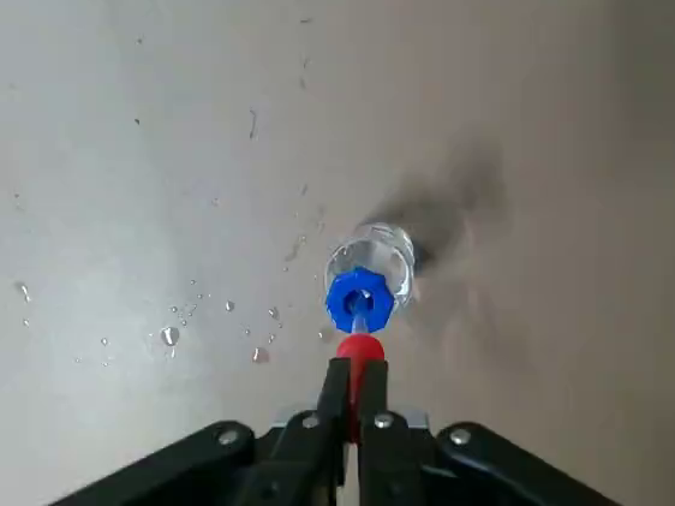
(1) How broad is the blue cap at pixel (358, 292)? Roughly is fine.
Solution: approximately 0.03 metres
